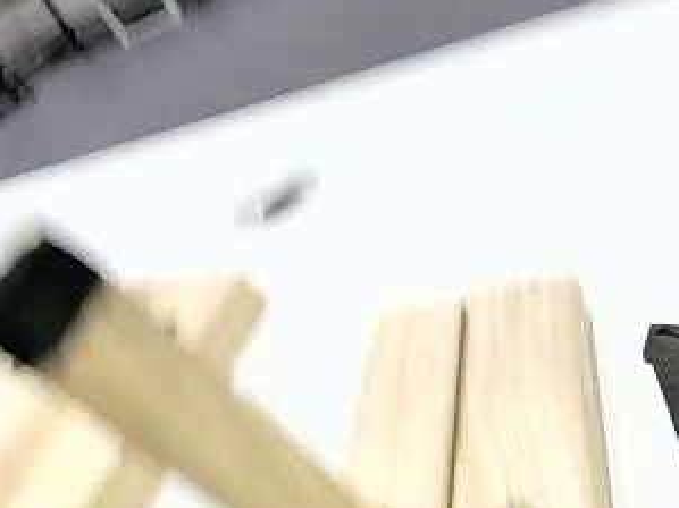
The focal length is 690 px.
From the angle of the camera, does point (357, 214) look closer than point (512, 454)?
No

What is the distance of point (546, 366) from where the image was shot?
220mm

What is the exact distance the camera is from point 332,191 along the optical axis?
39.5 centimetres

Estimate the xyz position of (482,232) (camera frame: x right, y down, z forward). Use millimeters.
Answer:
(62, -9, 301)

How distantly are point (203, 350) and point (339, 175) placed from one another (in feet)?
0.51

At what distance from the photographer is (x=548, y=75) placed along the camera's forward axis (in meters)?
0.38

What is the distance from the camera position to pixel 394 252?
0.32m

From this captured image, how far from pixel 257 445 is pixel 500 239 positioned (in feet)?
0.56

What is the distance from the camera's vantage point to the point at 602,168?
0.30 metres

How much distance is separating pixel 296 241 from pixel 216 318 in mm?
81

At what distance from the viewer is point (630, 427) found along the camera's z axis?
0.20 meters

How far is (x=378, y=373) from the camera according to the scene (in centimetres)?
24.6

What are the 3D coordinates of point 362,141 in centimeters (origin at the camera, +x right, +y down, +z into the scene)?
(1.4, -6.8, 42.5)

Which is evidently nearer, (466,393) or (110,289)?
(110,289)

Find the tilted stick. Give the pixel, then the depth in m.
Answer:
(200, 429), 0.140 m

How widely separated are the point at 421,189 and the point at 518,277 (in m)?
0.10

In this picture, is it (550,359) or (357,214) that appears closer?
(550,359)

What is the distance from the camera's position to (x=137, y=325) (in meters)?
0.13
